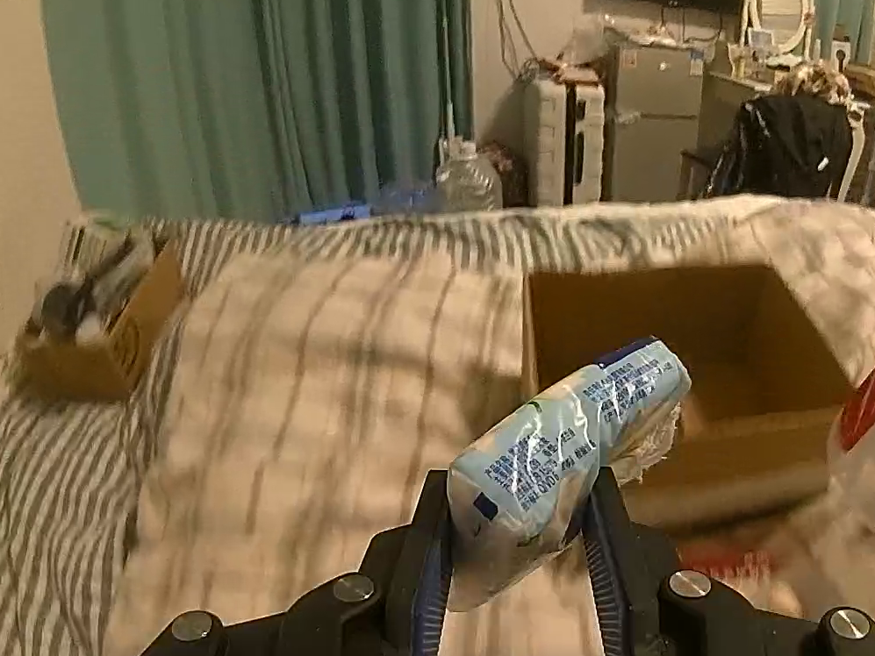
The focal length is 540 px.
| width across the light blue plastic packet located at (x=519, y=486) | 2.3 cm |
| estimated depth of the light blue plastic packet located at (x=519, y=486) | 9.4 cm |
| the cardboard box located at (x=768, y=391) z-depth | 43.2 cm |
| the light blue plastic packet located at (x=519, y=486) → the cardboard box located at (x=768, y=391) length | 40.3 cm |
